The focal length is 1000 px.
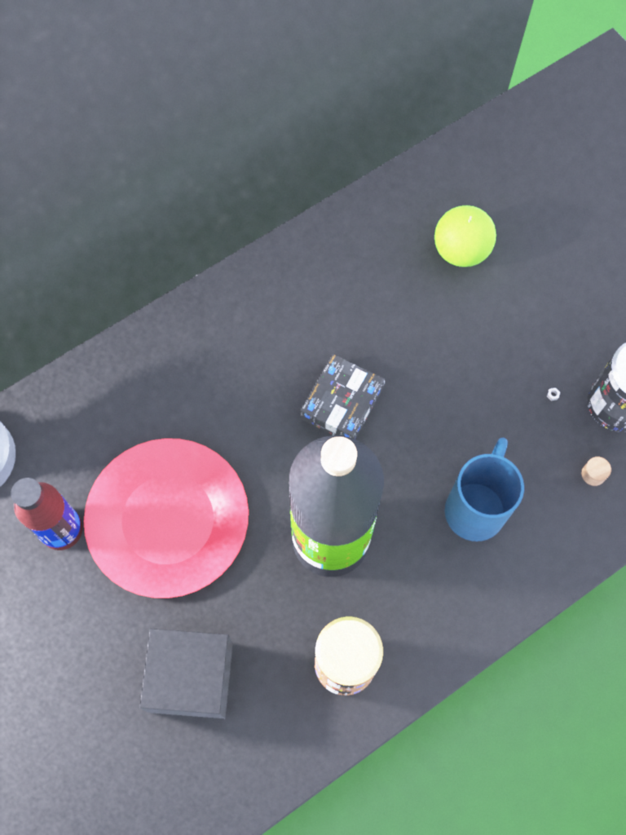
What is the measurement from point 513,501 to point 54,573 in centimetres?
51.9

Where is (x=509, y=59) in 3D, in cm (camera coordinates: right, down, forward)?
(32.3, -58.9, 164.2)

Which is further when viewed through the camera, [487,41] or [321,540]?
[487,41]

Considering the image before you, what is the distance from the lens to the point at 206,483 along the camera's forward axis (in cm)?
115.5

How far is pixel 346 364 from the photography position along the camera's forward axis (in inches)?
46.61

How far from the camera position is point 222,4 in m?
1.123

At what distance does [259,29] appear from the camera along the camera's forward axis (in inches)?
47.18

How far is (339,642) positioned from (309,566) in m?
0.142

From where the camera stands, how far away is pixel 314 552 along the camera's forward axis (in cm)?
102.7

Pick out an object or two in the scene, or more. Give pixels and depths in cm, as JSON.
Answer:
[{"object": "mug", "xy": [485, 494], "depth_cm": 115.5}, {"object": "bottle", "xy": [46, 514], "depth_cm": 102.5}]

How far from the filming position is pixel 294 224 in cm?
128.4

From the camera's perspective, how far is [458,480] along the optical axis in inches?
41.54

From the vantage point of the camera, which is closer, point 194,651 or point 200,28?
point 194,651

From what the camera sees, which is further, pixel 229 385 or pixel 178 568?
pixel 229 385

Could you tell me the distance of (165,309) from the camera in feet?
4.070

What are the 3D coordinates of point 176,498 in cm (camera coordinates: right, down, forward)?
(-15.8, 9.4, 115.1)

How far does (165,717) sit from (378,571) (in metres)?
0.281

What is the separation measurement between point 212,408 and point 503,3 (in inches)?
30.96
